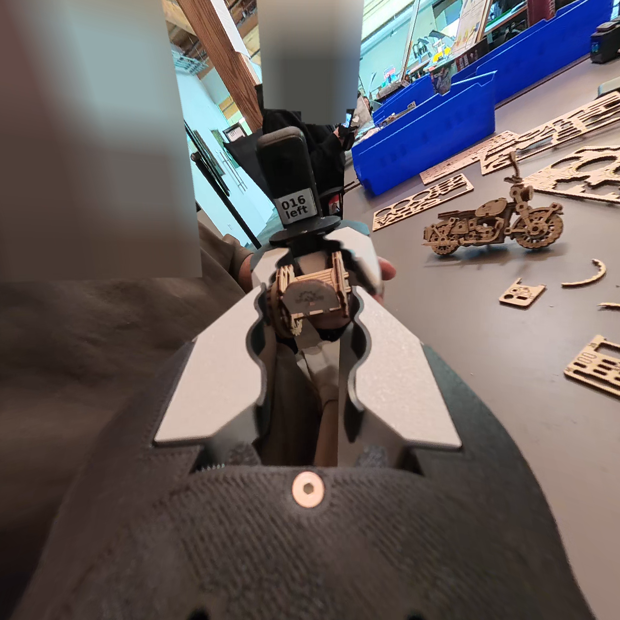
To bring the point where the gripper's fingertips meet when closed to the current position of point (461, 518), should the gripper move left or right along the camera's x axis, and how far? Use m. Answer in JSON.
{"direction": "right", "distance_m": 0.027}

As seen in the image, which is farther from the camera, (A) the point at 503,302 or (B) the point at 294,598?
(A) the point at 503,302

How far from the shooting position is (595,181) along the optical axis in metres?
0.273

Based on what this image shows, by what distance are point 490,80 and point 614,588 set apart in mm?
740

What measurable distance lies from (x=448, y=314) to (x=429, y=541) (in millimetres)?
236

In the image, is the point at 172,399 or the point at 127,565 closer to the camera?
the point at 127,565

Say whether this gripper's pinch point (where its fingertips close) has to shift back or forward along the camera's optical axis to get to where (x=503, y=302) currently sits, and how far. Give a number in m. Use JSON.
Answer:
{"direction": "forward", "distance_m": 0.072}

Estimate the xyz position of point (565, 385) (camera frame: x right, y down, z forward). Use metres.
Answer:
(0.157, 0.046, 0.159)

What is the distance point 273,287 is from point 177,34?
6715mm

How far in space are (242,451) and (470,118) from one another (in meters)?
0.717

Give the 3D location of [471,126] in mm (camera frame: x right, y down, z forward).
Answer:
(335, -379, 539)

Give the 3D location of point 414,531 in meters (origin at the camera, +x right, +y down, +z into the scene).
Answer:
(0.018, 0.038, 0.045)

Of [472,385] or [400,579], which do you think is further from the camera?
[472,385]

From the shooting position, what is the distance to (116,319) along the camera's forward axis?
207 mm

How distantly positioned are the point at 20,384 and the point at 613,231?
1.473ft

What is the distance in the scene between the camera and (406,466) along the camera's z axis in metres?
0.065

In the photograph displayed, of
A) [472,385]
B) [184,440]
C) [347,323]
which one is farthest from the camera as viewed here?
[347,323]

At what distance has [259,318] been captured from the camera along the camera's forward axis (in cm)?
10.5

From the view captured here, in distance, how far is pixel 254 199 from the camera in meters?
4.706

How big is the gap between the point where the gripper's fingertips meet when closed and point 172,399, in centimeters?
9.8

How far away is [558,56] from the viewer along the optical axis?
633mm

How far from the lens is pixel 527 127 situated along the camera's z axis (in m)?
0.480

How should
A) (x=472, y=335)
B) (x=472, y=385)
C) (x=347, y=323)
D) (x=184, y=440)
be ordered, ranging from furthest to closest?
(x=347, y=323), (x=472, y=335), (x=472, y=385), (x=184, y=440)

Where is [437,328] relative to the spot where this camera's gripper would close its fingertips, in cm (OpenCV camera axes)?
(11.9, 3.1, 9.0)

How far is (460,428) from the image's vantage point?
0.065 m

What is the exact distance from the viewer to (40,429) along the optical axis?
0.146 m

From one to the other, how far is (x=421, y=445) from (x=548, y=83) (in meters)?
0.945
